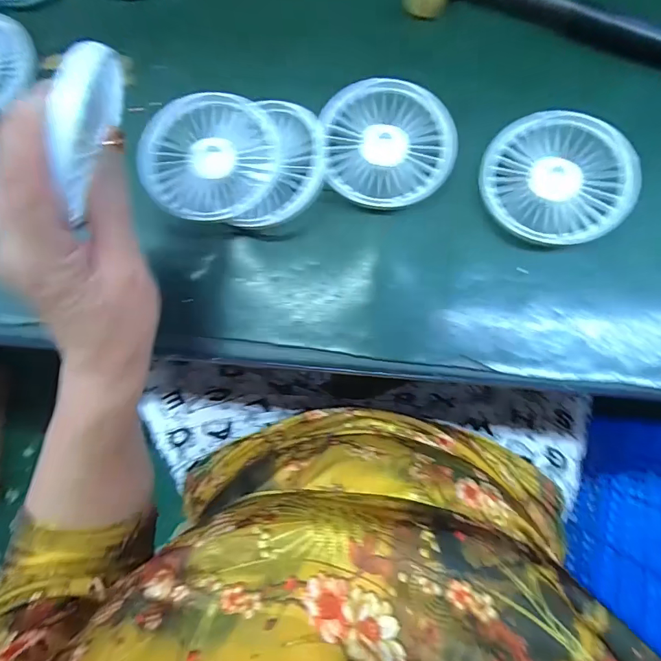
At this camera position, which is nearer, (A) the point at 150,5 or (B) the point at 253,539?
(B) the point at 253,539

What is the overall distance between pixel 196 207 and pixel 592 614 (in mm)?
316

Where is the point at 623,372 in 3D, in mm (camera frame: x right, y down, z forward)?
(186, 27, 255)

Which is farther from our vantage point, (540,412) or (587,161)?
(540,412)

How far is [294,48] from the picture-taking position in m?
0.32

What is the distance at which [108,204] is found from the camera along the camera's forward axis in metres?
0.20

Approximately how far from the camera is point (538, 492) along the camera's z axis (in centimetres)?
40.7

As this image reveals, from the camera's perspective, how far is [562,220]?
0.26m

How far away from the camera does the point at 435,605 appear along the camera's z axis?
19.2 cm

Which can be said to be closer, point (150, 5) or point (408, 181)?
point (408, 181)

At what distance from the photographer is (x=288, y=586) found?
0.19m

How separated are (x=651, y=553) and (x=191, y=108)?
81.5cm

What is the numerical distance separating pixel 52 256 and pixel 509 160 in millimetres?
275

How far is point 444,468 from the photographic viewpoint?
30.2cm

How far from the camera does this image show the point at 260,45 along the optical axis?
0.32 m

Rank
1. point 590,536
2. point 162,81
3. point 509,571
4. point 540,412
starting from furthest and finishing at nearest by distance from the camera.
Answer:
point 590,536
point 540,412
point 162,81
point 509,571

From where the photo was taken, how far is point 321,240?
0.29m

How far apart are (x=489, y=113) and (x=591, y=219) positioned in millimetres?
100

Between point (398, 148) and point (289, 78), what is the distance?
121 mm

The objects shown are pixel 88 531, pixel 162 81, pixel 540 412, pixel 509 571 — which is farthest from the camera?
pixel 540 412

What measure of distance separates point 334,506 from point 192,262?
20.2 cm

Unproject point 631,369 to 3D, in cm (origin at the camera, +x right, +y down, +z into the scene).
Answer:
(19.1, 2.4, 25.5)

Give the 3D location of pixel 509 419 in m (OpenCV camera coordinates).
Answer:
(0.198, 0.098, 0.444)
